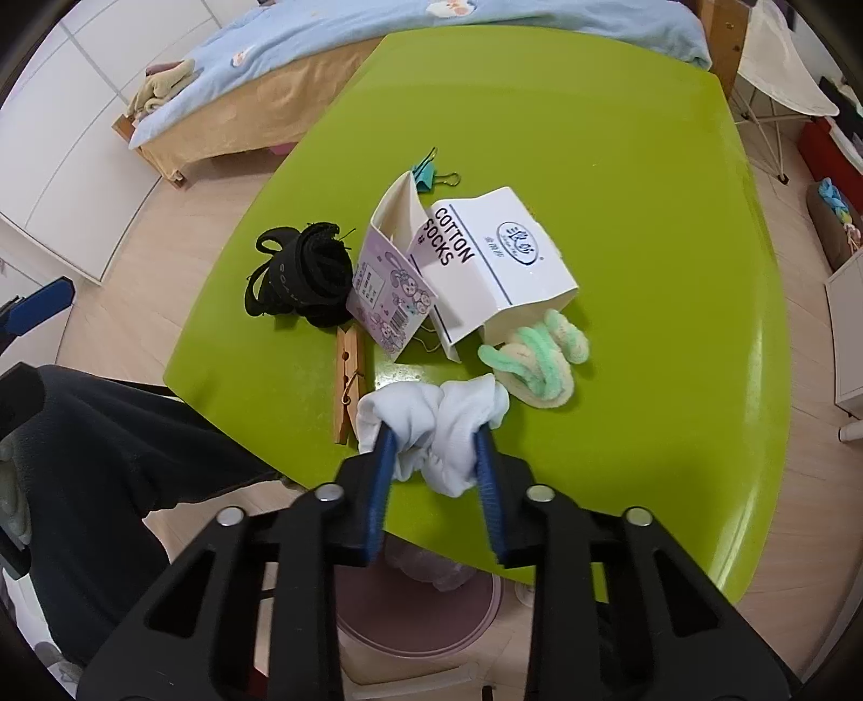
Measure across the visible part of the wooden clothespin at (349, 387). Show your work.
True span ~ 5.7 cm
Edge pixels: (347, 438), (353, 323)
Span in the image = sqrt((353 - 347)**2 + (438 - 323)**2) = 115 px
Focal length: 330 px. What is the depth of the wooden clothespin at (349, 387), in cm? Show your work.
Distance = focal length * true span / span in the image = 330 * 5.7 / 115 = 16.4 cm
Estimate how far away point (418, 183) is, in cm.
19.9
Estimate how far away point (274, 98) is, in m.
0.549
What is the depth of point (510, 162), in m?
0.198
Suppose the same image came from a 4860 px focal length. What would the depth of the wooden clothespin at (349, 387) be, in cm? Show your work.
Distance = focal length * true span / span in the image = 4860 * 5.7 / 115 = 240.9 cm
